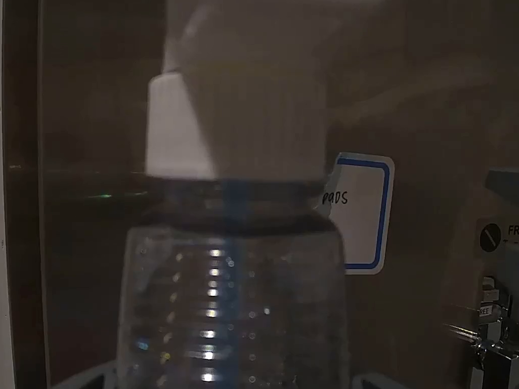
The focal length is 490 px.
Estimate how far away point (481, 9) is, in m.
0.247
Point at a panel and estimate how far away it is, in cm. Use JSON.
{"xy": [467, 1], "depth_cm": 24.3}
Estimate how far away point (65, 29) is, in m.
0.183
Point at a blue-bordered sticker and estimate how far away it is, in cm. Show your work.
Pixel: (369, 210)
Edge pixels: (348, 274), (362, 154)
Size in the image = sqrt((362 - 348)^2 + (274 - 154)^2) = 121 px
True size: about 5.9 cm
Distance from the camera = focal length * true size / size in the image = 490 * 5.9 / 121 = 23.9 cm
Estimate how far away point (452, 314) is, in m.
0.269
